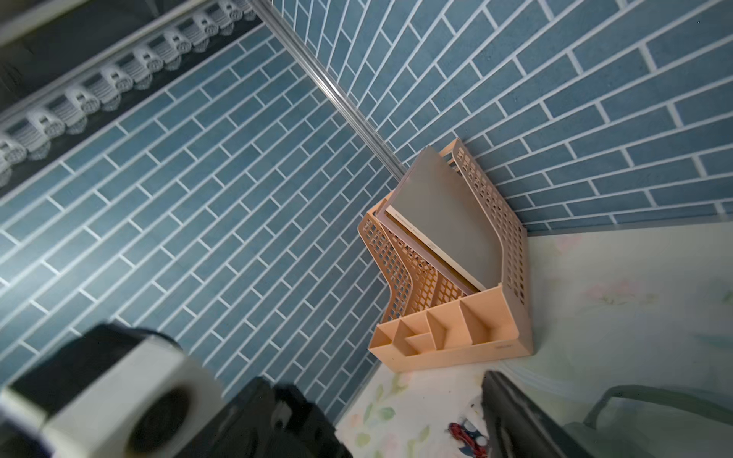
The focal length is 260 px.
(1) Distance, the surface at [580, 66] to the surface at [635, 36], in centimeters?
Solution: 5.6 centimeters
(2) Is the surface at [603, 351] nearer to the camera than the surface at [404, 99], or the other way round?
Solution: The surface at [603, 351]
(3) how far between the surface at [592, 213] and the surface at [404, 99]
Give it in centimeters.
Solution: 45.0 centimeters
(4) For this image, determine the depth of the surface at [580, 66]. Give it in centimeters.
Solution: 35.9 centimeters
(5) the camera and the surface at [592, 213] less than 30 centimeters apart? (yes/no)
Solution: No
